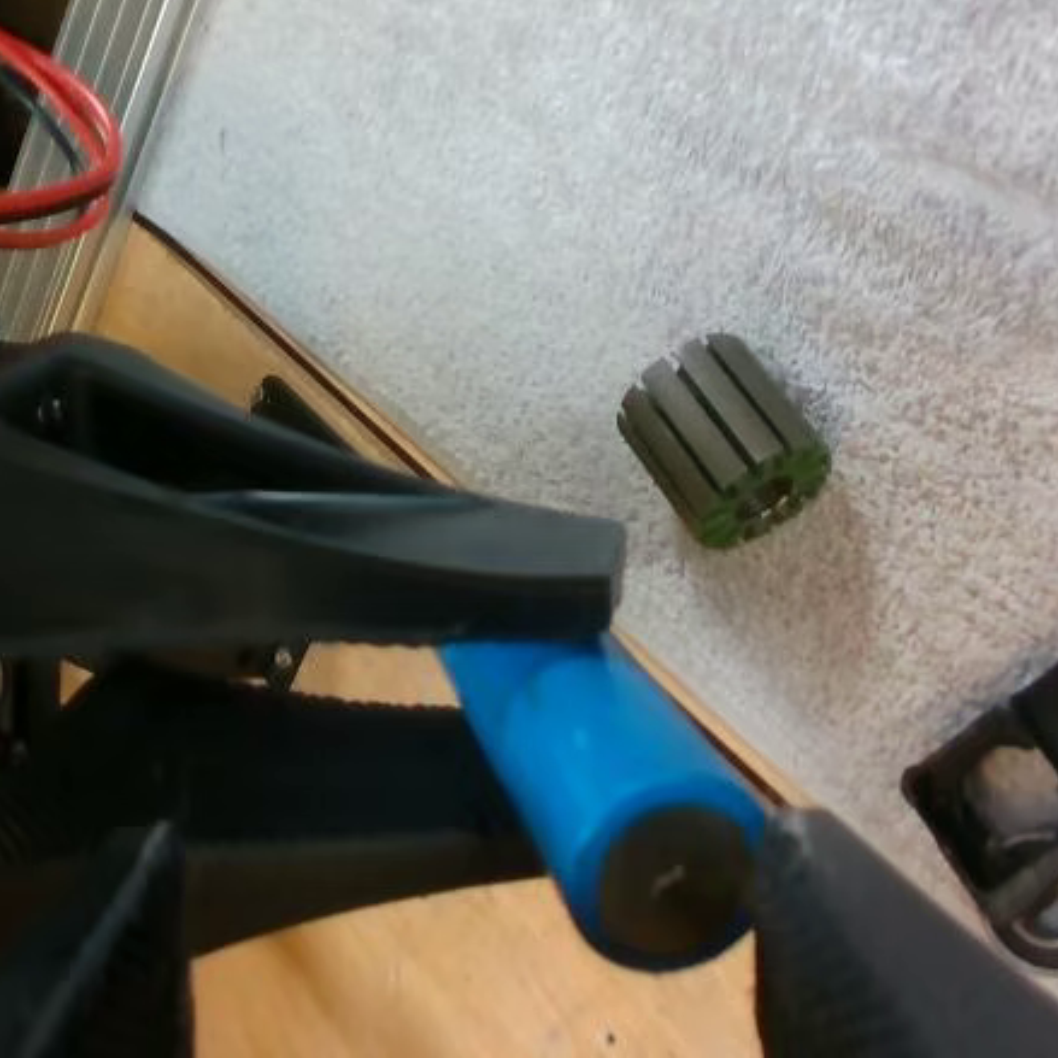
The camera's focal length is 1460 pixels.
[request] Towing the metal fixture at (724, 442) and the blue cylinder at (644, 823) away from the lens together, is the blue cylinder at (644, 823) the trailing one?
[reply] yes
[request] To shove the metal fixture toward the middle of the image, which side of it do you press on, right or left?
[reply] right
[request] Would cropping away the left half of the photo leave the metal fixture in it?
[reply] yes
[request] If you set aside whichever of the metal fixture and the blue cylinder at (644, 823) is farther from the camera, is the blue cylinder at (644, 823) what remains?
[reply] yes
